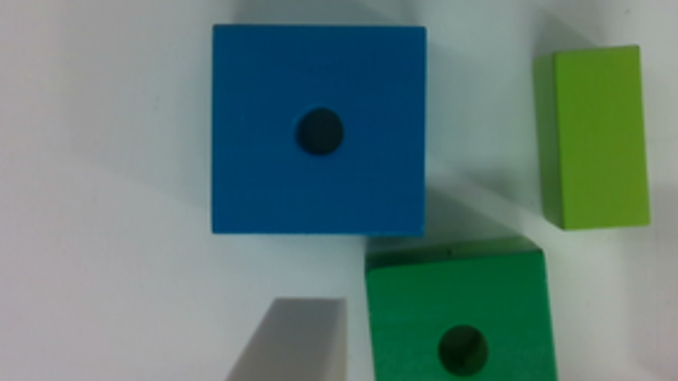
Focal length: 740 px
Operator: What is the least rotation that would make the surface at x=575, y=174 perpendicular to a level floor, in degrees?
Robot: 89
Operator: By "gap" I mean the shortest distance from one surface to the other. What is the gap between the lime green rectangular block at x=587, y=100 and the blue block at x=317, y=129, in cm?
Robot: 4.0
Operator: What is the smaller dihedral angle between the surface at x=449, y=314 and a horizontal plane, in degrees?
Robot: 3
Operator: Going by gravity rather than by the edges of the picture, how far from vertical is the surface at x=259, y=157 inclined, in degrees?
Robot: 89
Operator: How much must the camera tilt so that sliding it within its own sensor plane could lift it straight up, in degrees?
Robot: 83
